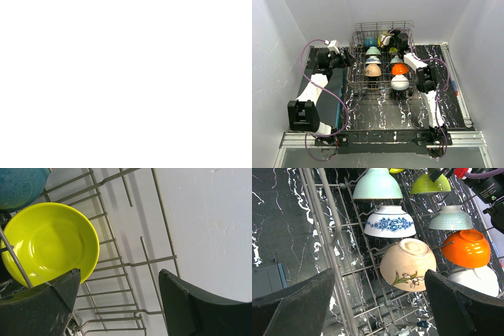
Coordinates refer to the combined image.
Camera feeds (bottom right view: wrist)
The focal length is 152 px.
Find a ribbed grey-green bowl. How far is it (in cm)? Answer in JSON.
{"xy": [450, 218], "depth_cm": 36.2}
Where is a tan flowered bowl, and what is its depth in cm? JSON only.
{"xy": [407, 264], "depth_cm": 26.6}
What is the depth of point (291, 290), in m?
0.088
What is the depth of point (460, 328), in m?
0.082
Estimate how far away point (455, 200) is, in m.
0.632
